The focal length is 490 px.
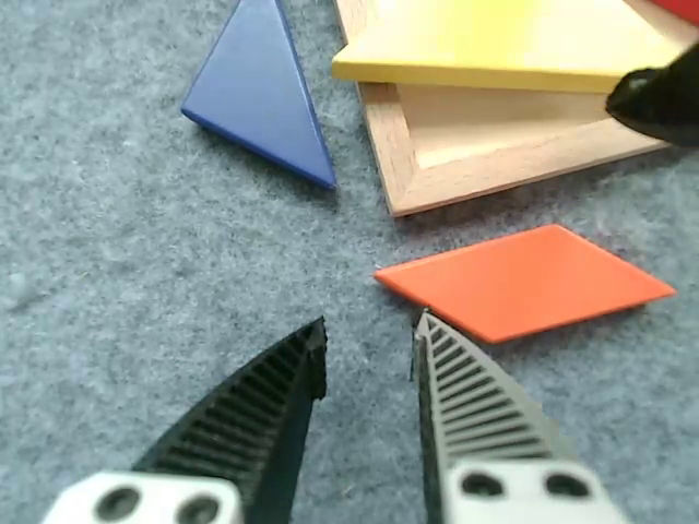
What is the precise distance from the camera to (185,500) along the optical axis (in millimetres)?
69

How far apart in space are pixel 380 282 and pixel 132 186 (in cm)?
7.5

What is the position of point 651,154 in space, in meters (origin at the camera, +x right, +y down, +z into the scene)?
(0.082, -0.029, 0.133)

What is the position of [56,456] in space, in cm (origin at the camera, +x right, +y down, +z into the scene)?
(-7.9, 5.3, 13.4)

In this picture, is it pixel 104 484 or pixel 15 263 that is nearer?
pixel 104 484

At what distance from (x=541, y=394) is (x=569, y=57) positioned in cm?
8.7

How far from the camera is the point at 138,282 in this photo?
0.14 m

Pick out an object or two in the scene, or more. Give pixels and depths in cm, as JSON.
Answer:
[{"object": "tray", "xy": [513, 176], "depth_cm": 12.6}]

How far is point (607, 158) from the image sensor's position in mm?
127

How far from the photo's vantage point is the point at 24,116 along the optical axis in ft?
0.47

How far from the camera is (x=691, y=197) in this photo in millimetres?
132

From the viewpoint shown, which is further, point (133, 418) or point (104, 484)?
point (133, 418)

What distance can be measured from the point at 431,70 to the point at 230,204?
0.06 meters

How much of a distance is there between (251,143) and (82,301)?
0.06m

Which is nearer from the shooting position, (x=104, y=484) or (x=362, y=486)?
(x=104, y=484)

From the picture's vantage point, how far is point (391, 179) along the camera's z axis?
0.13 metres

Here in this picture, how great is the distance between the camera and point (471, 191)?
0.13 meters

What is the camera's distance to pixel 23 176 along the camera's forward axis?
140 millimetres
